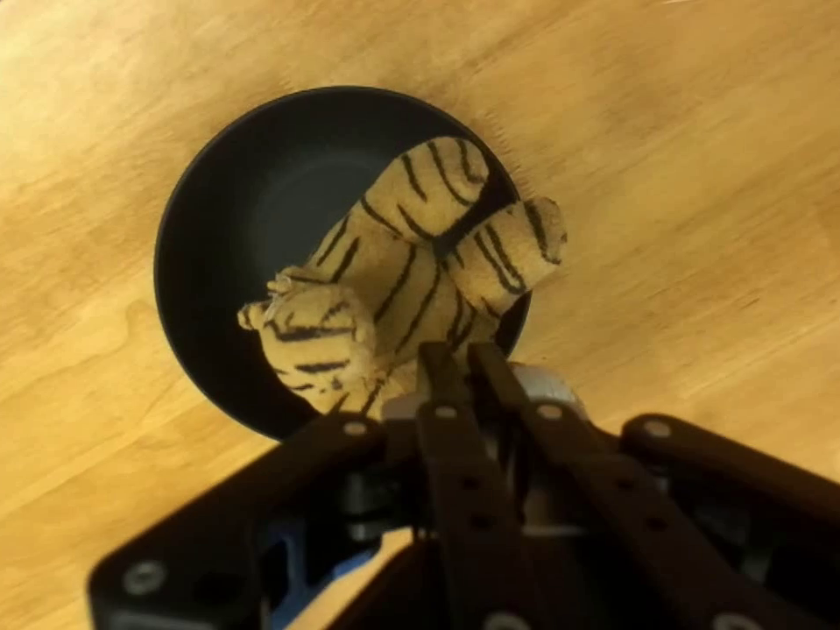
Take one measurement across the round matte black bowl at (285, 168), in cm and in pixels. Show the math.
True size ≈ 16.2 cm
Edge pixels: (181, 364), (425, 103)
Size in pixels = √((425 - 181)² + (364 - 103)²) = 357 px
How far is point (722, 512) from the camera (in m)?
0.11
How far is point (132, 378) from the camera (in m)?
0.38
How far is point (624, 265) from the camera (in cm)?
35.8
